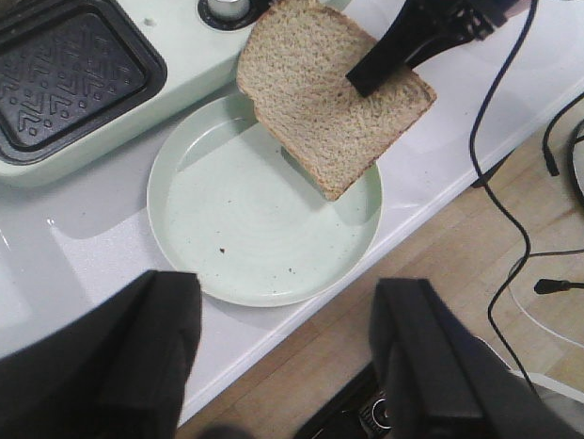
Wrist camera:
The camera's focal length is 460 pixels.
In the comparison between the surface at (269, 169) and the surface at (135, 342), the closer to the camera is the surface at (135, 342).
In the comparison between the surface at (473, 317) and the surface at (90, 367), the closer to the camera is the surface at (90, 367).
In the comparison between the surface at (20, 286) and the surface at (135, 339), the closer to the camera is the surface at (135, 339).
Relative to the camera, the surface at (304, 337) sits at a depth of 108 cm.
